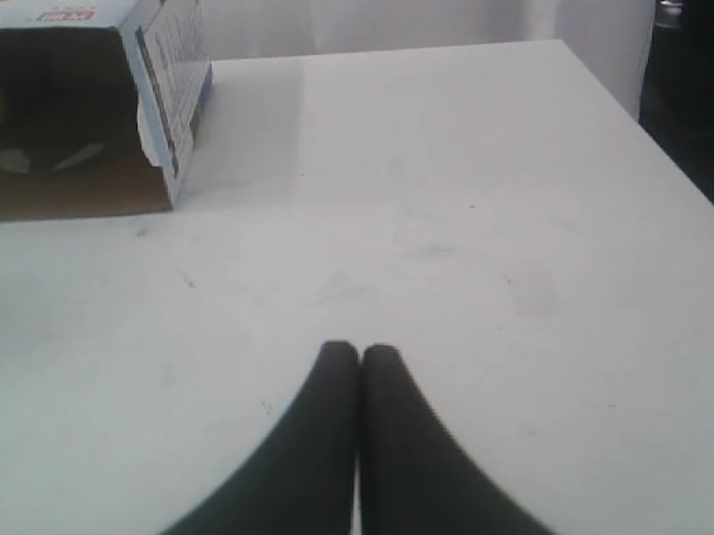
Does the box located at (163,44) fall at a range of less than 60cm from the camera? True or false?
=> True
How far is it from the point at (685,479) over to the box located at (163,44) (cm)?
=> Roughly 40.1cm
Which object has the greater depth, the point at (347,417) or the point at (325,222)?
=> The point at (325,222)
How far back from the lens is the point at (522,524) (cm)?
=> Roughly 7.0cm
